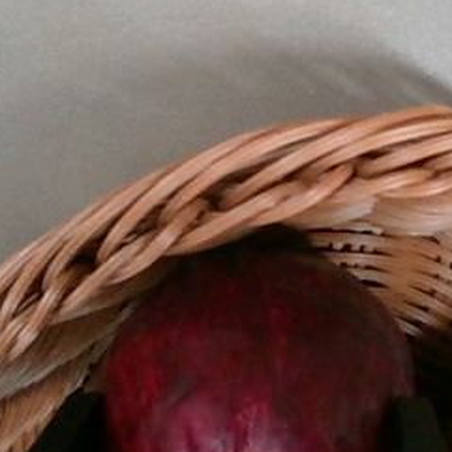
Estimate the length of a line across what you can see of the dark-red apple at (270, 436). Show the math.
True span ≈ 5.1 cm
Endpoints: (107, 436), (383, 436)
Span in pixels = 383 - 107 = 276 px
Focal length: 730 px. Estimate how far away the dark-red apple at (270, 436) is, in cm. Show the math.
Depth = focal length * true span / span in pixels = 730 * 5.1 / 276 = 13.5 cm
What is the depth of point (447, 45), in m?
0.202
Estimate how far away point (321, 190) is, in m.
0.134
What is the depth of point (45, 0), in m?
0.188
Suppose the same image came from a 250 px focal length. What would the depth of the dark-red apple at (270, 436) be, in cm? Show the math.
Depth = focal length * true span / span in pixels = 250 * 5.1 / 276 = 4.6 cm
